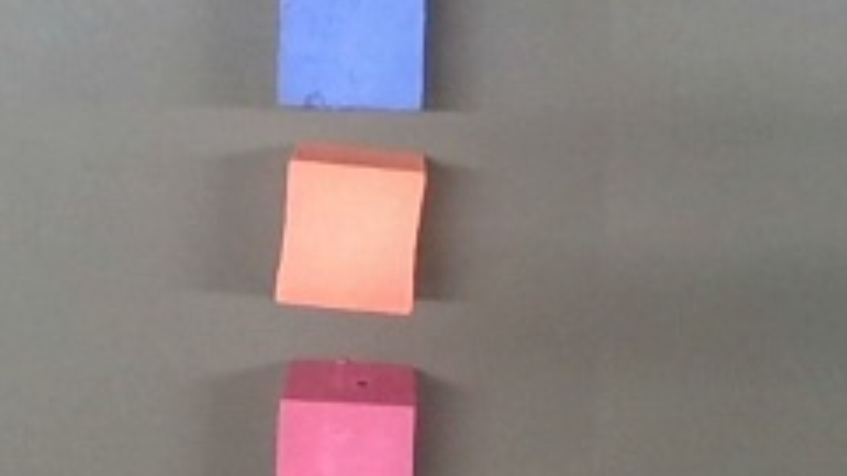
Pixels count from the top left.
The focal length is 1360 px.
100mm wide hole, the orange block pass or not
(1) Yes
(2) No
(1) Yes
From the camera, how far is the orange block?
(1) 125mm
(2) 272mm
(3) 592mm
(3) 592mm
